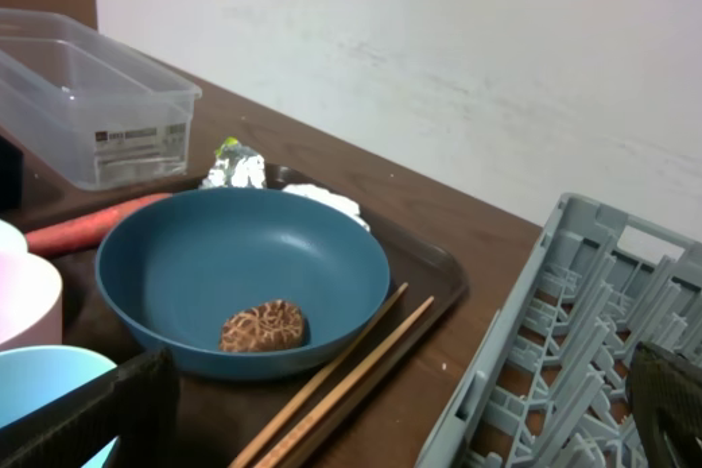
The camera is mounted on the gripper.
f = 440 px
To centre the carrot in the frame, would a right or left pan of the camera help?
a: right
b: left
b
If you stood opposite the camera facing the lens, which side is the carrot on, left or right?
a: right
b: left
a
